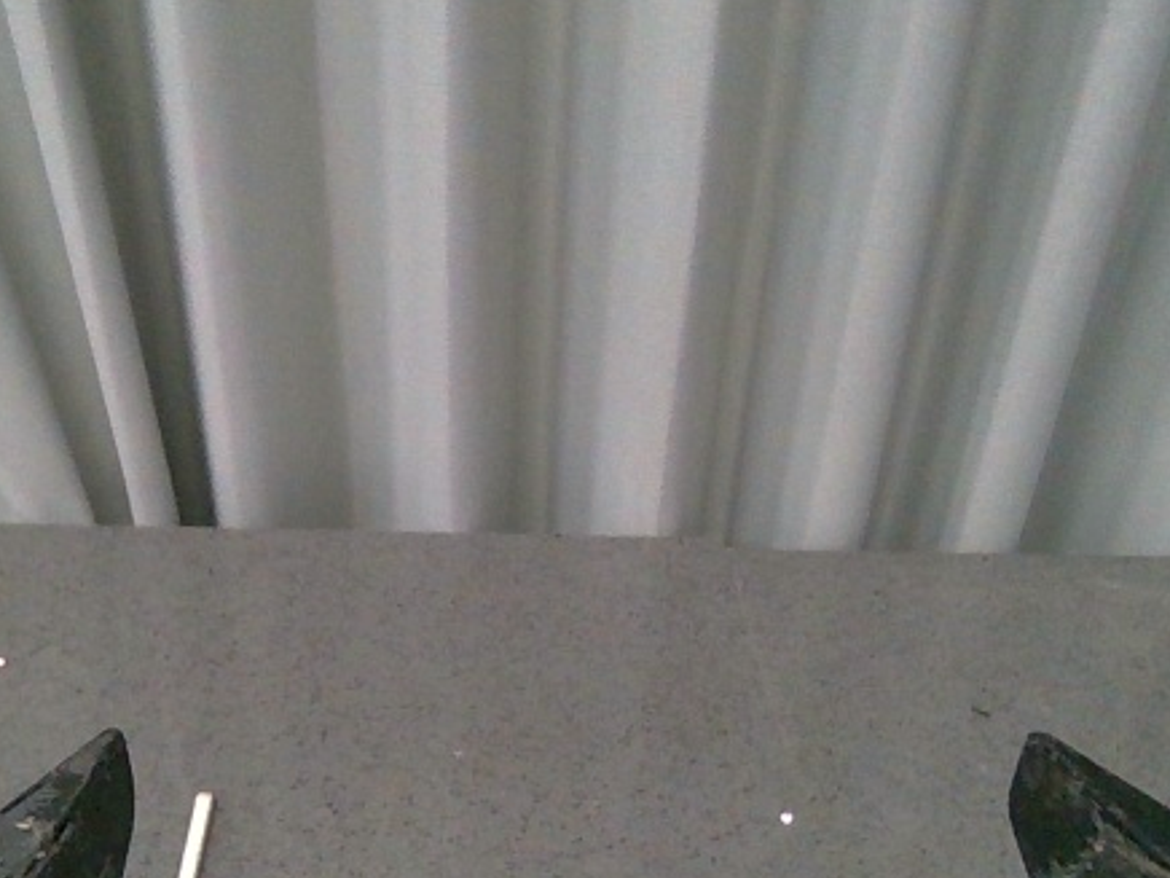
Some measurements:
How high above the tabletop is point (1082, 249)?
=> Relative to the tabletop, the height of point (1082, 249) is 18.9 centimetres.
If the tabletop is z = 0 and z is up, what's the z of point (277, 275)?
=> Relative to the tabletop, the height of point (277, 275) is 16.0 centimetres.
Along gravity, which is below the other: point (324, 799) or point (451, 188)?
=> The one that's lower is point (324, 799).
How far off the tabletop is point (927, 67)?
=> Measured up from the tabletop, point (927, 67) is at 28.3 centimetres.
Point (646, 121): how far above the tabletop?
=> Measured up from the tabletop, point (646, 121) is at 25.1 centimetres.
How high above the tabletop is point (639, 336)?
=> Measured up from the tabletop, point (639, 336) is at 12.6 centimetres.
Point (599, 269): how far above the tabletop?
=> Point (599, 269) is 16.3 centimetres above the tabletop.
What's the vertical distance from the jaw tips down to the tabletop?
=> The fingertips are 28.8 centimetres off the tabletop.
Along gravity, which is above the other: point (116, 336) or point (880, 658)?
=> Of point (116, 336) and point (880, 658), point (116, 336) is higher.
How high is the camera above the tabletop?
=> The camera is 35.8 centimetres above the tabletop.
